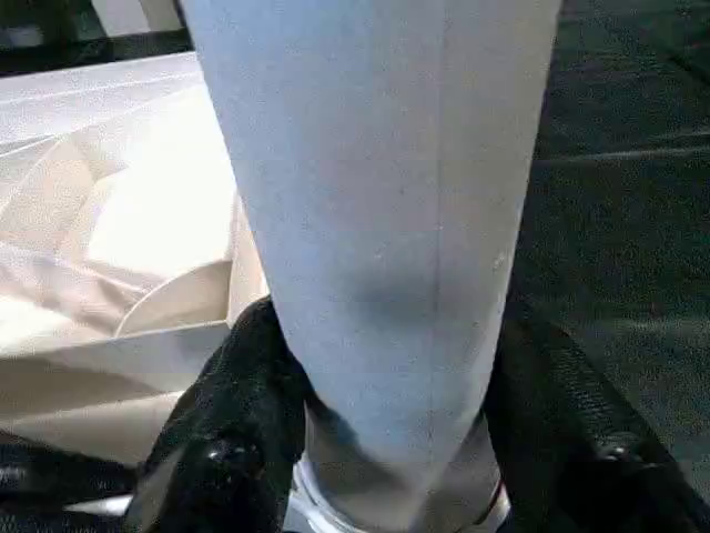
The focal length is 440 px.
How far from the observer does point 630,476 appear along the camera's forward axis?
0.059m

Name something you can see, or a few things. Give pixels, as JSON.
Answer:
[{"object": "tube", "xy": [377, 200]}]

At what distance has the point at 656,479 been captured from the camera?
0.058m
